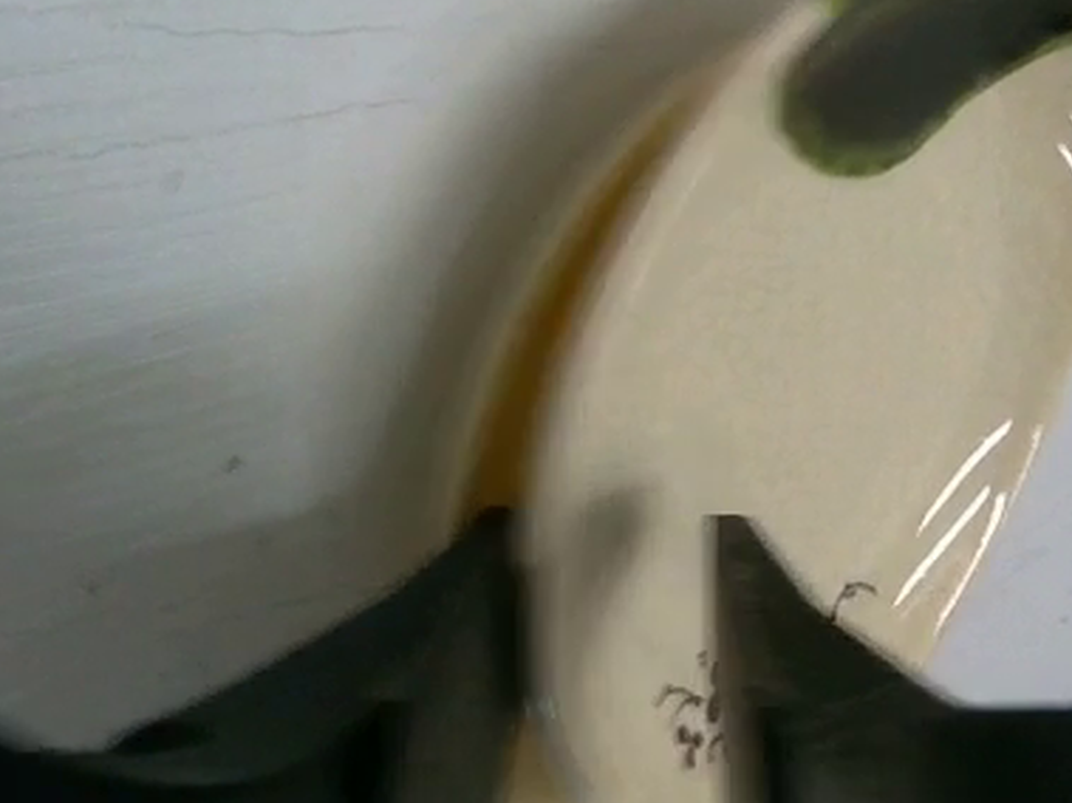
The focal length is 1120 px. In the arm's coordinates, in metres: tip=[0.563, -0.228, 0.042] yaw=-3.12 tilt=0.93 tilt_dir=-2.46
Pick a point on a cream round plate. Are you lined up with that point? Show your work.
Cream round plate: at (832, 309)
Spot straight below the gripper: (587, 525)
Offset right in the image ≈ 0.056 m
Offset up in the image ≈ 0.019 m
Image right, in the arm's axes = (cos(yaw), sin(yaw)) = (cos(-3.12), sin(-3.12)) = (-1.000, -0.022)
Image up, in the arm's axes = (-sin(yaw), cos(yaw)) = (0.022, -1.000)
Move = offset right · image right + offset up · image up = 0.056 · (-1.000, -0.022) + 0.019 · (0.022, -1.000) = (-0.056, -0.020) m
New position = tip + move = (0.563, -0.228) + (-0.056, -0.020) = (0.507, -0.248) m
Distance to move = √((-0.056)² + (-0.020)²) = 0.059 m
Lined up (within 0.02 m)? 0.059 ≥ 0.02, so no
